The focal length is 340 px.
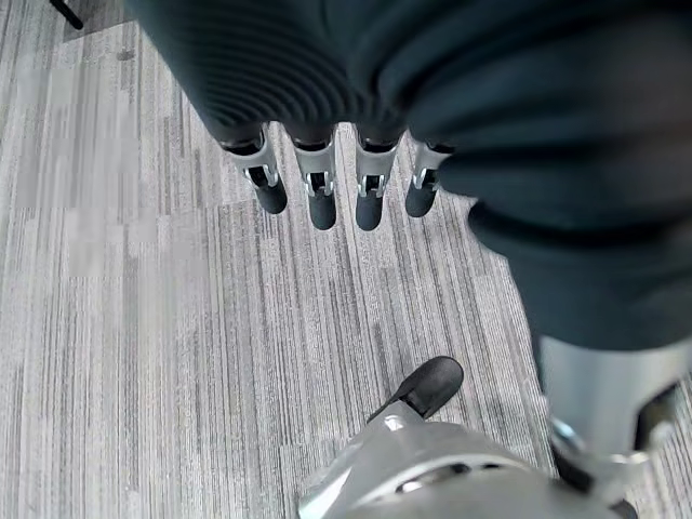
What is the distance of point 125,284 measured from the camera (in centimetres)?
64.3

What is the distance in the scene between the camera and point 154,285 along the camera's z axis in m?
0.631

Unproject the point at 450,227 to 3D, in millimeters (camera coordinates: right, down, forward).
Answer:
(159, -85, 559)

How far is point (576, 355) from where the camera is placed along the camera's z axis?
2.84 inches

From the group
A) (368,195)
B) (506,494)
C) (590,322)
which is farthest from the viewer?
(368,195)

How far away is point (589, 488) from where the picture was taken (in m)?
0.108

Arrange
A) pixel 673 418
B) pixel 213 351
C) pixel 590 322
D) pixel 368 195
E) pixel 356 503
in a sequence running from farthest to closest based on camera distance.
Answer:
pixel 213 351, pixel 368 195, pixel 356 503, pixel 673 418, pixel 590 322

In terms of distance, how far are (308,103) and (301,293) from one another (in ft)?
1.682

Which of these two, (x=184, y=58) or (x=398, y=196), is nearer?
(x=184, y=58)

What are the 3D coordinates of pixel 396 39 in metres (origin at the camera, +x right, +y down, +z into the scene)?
(0.007, -0.037, 0.052)

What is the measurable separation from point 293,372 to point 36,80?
959mm

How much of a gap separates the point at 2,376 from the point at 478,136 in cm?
94.1

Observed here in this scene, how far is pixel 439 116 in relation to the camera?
0.061m

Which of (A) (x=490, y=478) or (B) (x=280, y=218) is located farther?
(B) (x=280, y=218)

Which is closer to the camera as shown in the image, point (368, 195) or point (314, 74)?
point (314, 74)

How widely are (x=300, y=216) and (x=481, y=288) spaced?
0.333 m

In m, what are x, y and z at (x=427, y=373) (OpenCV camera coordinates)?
(0.110, 0.142, 0.507)

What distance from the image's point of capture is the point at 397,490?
13.3 cm

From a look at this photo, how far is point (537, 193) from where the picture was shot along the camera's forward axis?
5.7 cm

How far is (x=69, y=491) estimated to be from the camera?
57.5 cm

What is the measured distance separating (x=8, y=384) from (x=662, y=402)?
3.092ft

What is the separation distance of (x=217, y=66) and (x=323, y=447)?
21.61 inches

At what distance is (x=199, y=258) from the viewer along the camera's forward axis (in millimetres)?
627
